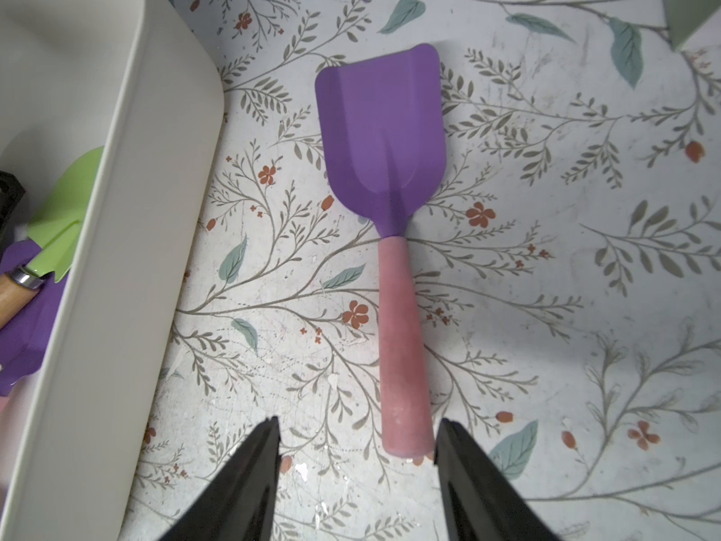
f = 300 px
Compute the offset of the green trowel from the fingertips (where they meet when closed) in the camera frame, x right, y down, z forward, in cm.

[-22.2, -8.1, 12.5]

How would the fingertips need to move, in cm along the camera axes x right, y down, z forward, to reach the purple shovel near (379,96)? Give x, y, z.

[1.0, -14.3, 8.2]

